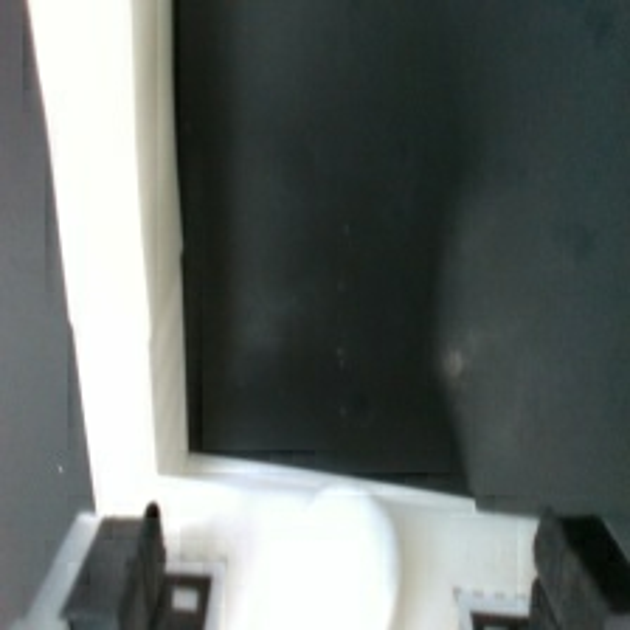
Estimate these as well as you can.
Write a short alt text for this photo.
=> A wrist-camera view of dark surfaces bordered by bright white edges, with dark gripper fingers at the bottom corners.
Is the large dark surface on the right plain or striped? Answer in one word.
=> Plain
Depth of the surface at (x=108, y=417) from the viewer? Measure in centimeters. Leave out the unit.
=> 13.2
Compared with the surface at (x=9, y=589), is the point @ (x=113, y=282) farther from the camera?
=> No
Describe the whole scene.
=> Large dark grey and black surfaces fill most of the view, with a bright white strip running down the left and another white area across the bottom. A rounded, overexposed white shape sits at the bottom, between dark gripper parts in the two lower corners. A few small pale specks and smudges show on the dark surfaces.
